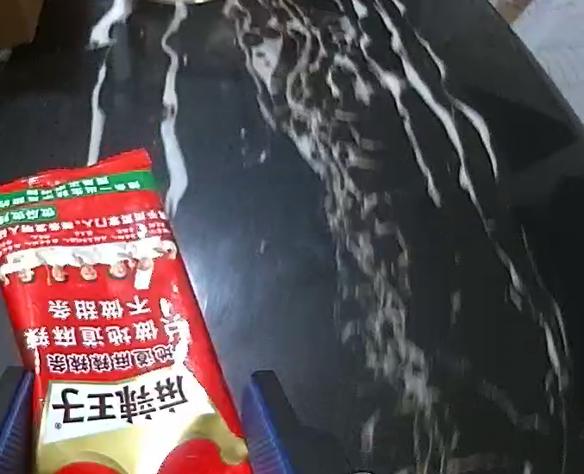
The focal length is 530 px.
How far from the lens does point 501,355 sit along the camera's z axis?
0.476 ft

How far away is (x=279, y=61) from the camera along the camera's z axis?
8.54 inches

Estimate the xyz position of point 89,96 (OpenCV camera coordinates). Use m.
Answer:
(-0.079, -0.057, 0.196)

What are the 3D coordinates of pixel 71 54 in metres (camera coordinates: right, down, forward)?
(-0.096, -0.084, 0.214)

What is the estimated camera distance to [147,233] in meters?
0.142

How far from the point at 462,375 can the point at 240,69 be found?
0.145 meters

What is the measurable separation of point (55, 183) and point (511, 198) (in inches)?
6.07

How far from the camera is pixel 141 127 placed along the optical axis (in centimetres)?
18.7

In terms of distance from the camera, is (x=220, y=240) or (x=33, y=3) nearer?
(x=220, y=240)

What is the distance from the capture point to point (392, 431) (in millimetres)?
130

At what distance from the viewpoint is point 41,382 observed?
0.106 m

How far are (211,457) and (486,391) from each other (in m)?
0.079

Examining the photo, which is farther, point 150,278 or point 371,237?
point 371,237

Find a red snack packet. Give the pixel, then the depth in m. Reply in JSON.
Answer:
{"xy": [127, 366], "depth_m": 0.114}

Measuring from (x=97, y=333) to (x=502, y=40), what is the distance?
0.241 meters

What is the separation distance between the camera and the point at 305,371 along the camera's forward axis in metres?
0.138

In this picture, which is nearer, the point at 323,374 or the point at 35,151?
the point at 323,374

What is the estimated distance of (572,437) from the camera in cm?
13.2
